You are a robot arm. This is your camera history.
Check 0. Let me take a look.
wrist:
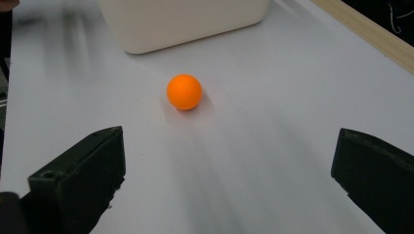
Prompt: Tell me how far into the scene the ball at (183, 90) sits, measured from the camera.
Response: approx. 224 mm

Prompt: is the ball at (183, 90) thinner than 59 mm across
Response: yes

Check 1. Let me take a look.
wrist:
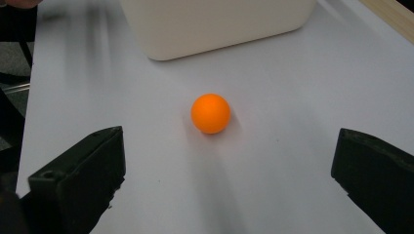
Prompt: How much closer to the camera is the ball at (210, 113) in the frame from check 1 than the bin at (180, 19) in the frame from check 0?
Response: 79 mm

